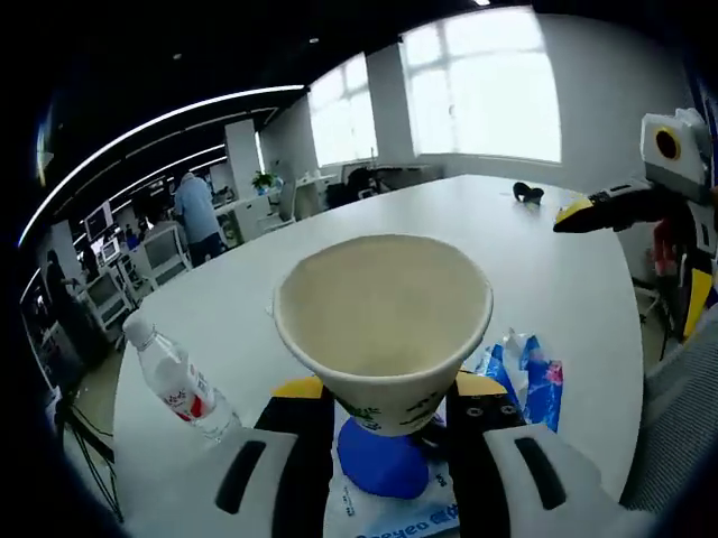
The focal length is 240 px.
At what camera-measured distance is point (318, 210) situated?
9.919ft

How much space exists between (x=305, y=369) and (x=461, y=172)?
2569 mm

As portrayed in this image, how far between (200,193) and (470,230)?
248.9 cm

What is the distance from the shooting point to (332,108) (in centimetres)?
322.3

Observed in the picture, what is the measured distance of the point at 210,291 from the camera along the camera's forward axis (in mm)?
519

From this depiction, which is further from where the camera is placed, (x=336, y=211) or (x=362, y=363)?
(x=336, y=211)

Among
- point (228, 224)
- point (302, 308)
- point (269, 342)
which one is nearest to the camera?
point (302, 308)

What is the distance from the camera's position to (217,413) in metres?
0.170

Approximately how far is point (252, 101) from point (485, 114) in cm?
446.7

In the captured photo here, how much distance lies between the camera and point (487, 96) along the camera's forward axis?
5.573 feet

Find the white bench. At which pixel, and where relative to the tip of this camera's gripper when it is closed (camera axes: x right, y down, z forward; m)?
[539,280], offset (0.306, -0.042, 0.265)

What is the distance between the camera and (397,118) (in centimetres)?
250.7

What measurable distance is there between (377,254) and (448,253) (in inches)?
1.17

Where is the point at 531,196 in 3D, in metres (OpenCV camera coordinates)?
(0.656, -0.351, 0.857)

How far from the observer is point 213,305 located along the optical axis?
458mm

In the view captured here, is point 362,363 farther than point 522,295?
No

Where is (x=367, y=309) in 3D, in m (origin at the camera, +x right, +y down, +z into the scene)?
(-0.007, 0.015, 0.105)

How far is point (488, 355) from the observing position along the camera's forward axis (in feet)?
0.817

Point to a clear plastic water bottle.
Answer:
(180, 381)
